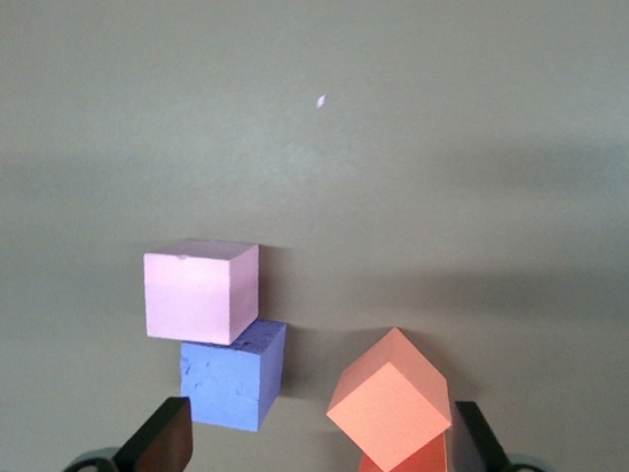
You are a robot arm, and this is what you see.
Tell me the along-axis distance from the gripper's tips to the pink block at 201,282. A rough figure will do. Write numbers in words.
one hundred thirty-eight millimetres
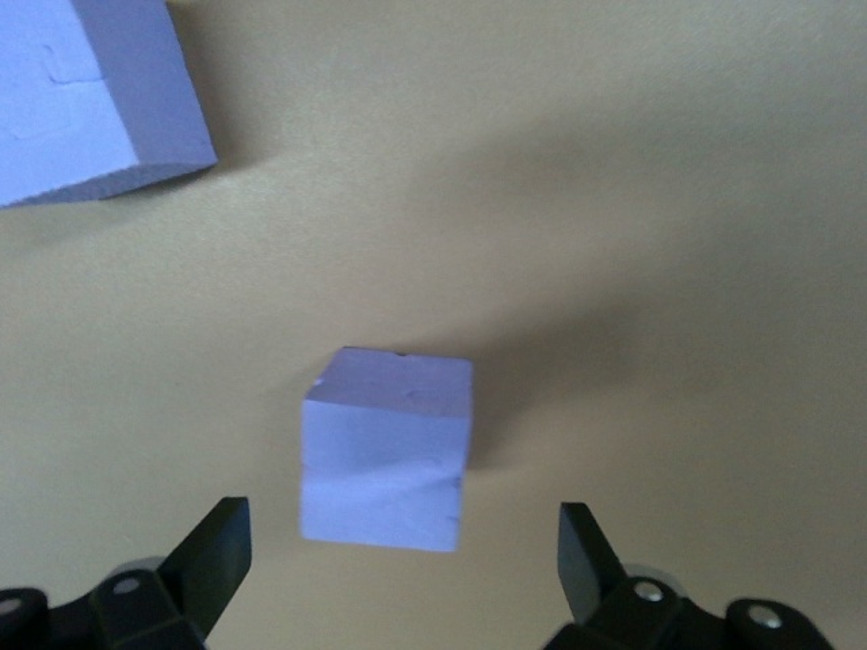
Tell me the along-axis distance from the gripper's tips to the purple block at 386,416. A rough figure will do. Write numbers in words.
twenty-four millimetres
